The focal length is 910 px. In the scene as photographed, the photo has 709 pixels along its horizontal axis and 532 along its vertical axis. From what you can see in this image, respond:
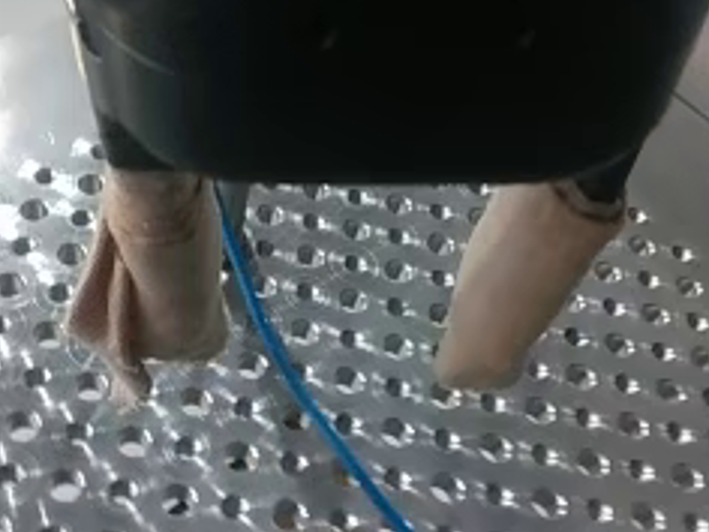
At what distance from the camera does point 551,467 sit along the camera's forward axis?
0.26 meters

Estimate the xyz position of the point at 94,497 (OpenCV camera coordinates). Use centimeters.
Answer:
(-6.5, 5.8, 22.4)

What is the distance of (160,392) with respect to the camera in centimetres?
24.6

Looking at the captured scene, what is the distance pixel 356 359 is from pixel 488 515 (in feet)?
0.18

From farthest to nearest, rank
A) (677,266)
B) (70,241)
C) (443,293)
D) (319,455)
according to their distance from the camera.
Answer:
(677,266), (443,293), (70,241), (319,455)

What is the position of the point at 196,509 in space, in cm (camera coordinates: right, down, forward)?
(-4.0, 6.2, 22.9)

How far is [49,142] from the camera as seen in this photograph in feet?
0.94

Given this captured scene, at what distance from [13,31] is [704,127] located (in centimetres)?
26.2

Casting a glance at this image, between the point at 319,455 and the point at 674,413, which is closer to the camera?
the point at 319,455

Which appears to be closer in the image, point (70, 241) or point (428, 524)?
point (428, 524)

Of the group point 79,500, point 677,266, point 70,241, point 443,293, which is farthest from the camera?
point 677,266

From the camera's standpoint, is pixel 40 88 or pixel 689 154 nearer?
pixel 40 88

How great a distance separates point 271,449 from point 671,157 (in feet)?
0.65

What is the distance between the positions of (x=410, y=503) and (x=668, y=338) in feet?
0.36

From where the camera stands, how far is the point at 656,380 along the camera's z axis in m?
0.29

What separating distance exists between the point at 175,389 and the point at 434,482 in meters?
0.07

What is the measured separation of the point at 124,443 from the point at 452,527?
89 mm

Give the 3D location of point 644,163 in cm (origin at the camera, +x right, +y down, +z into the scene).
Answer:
(10.7, -3.8, 34.6)

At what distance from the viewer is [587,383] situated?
0.928 ft

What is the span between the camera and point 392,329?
0.28 metres

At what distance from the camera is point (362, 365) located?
26.6cm

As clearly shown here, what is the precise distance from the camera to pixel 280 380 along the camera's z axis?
256 mm

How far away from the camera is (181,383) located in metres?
0.25
